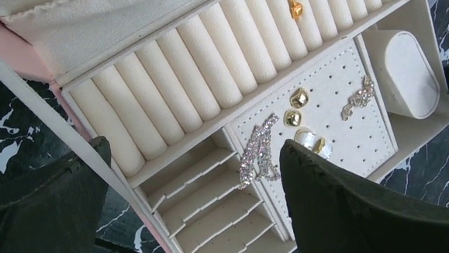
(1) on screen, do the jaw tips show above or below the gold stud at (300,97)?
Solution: Below
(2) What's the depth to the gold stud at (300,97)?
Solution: Approx. 20.8 cm
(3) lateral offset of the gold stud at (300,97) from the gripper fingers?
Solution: 6.7 cm right
